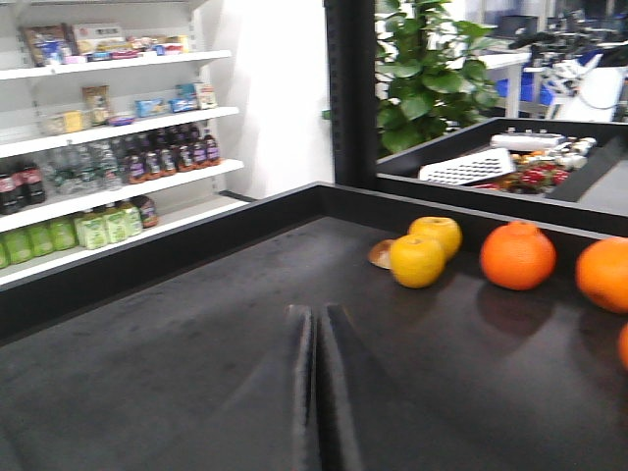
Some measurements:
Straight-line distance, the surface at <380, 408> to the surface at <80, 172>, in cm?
258.2 centimeters
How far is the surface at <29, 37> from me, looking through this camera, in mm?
2156 millimeters
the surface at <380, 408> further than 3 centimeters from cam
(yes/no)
Yes
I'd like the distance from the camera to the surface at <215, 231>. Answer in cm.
88.8 centimeters
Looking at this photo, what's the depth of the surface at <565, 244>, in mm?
706 millimeters
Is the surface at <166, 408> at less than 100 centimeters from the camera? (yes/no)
Yes
